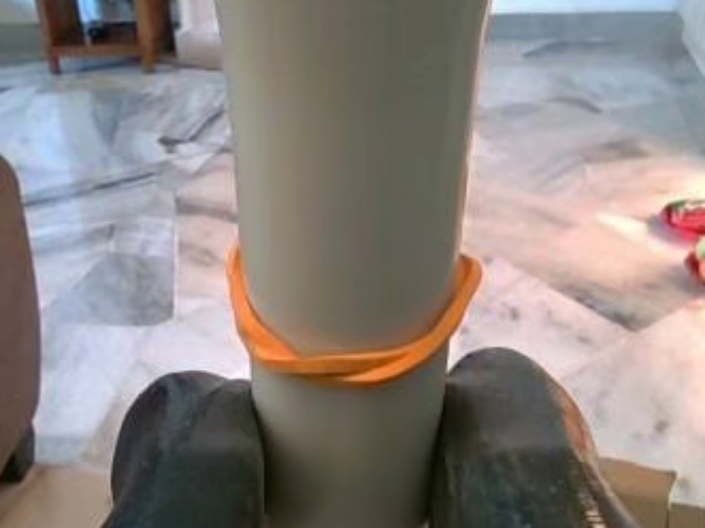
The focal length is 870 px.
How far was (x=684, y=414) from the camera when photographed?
4.127 feet

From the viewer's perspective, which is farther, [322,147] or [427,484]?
[427,484]

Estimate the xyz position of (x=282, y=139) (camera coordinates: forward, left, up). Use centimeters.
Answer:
(7.0, 0.6, 1.0)

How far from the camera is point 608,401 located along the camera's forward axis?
1.285 metres

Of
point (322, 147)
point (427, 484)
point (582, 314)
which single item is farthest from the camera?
point (582, 314)

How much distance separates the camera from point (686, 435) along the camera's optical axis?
1218 millimetres

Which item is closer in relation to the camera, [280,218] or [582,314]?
[280,218]

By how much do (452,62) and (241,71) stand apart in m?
0.016

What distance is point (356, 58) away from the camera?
2.59 inches

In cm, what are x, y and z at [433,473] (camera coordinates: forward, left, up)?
(9.0, -0.8, -2.2)

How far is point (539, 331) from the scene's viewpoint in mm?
1439

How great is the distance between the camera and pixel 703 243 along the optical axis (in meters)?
1.551

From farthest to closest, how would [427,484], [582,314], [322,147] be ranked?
1. [582,314]
2. [427,484]
3. [322,147]

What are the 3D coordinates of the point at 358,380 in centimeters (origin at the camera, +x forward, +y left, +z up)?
(7.8, 0.0, -1.0)

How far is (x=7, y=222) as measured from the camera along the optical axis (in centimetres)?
96.3

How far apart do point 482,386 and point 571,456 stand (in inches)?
0.65

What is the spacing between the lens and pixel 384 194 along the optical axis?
7.2cm

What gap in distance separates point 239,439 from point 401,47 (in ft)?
0.132

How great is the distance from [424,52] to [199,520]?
0.135 ft

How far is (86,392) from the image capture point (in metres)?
1.327
